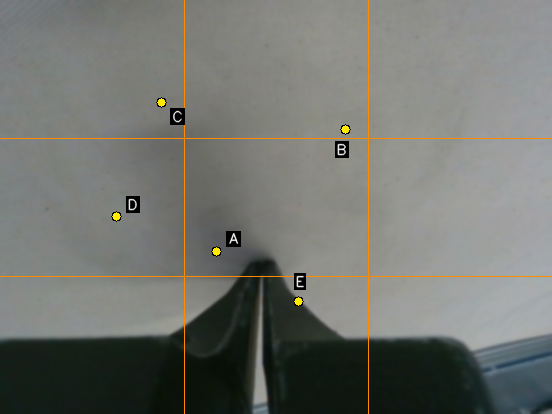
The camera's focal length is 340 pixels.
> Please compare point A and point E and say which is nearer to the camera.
point E
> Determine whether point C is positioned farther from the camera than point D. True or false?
false
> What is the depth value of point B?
10.2 centimeters
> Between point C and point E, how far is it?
6.6 centimeters
